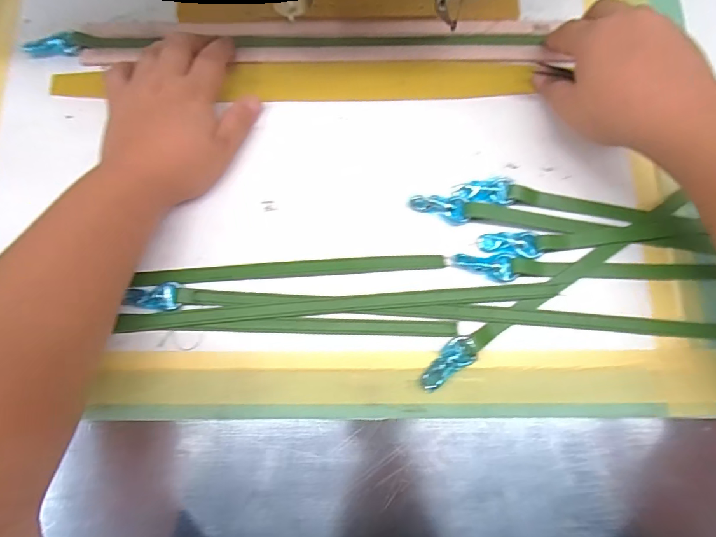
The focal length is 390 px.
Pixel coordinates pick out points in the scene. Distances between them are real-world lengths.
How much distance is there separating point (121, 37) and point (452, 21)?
30.5 cm

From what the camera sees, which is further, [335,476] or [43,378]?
[335,476]

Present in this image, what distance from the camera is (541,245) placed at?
0.324 metres

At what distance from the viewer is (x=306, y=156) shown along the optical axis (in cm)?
34.7

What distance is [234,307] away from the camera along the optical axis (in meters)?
0.315

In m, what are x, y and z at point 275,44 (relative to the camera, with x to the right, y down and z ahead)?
(-0.077, -0.208, 0.366)

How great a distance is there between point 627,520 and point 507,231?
0.232 metres

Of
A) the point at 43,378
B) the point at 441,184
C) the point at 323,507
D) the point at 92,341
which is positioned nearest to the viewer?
the point at 43,378

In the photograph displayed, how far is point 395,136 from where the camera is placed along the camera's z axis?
0.352 m

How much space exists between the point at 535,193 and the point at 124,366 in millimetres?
362

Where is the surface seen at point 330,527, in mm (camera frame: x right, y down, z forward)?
(-21, 193, 293)

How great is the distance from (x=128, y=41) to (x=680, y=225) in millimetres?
516

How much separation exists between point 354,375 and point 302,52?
29.6cm

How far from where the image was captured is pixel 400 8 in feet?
1.212

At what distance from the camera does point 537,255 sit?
1.060 ft

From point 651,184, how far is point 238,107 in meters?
0.361

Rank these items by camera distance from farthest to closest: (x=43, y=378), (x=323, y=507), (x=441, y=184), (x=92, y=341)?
(x=441, y=184) > (x=323, y=507) > (x=92, y=341) > (x=43, y=378)

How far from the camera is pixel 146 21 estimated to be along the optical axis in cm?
37.8

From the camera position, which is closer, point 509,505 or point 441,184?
point 509,505

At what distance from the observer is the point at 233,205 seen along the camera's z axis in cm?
33.2

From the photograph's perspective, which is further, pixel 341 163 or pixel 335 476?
pixel 341 163

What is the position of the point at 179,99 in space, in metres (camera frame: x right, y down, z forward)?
(-0.141, -0.133, 0.311)

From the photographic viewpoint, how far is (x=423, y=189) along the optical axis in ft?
1.134
